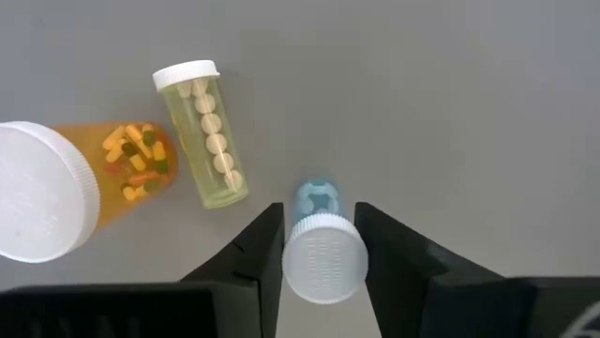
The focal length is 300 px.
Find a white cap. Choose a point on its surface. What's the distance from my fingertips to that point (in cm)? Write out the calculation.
Where the fingertips would meet: pixel (327, 220), depth ≈ 10.9 cm
White cap: pixel (49, 186), depth ≈ 8.9 cm
Ahead = object depth - fingertip depth = 8.9 - 10.9 = -2.0 cm
Right of the fingertips ≈ -8.5 cm
Down from the fingertips ≈ -1.3 cm
Total distance = sqrt(ahead^2 + right^2 + down^2) = sqrt((-2.0)^2 + (-8.5)^2 + (-1.3)^2) = 8.8 cm
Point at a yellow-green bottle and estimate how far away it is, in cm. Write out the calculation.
Position in the image: (186, 80)
Edges: (181, 64), (236, 201)
Apparent span = sqrt((236 - 181)^2 + (201 - 64)^2) = 148 px
True span ≈ 6.2 cm
Distance from the camera = focal length * true span / apparent span = 300 * 6.2 / 148 = 12.6 cm
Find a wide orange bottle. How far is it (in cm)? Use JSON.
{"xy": [82, 170], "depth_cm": 9.0}
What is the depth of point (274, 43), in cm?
13.9
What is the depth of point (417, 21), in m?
0.131
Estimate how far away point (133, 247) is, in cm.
16.8
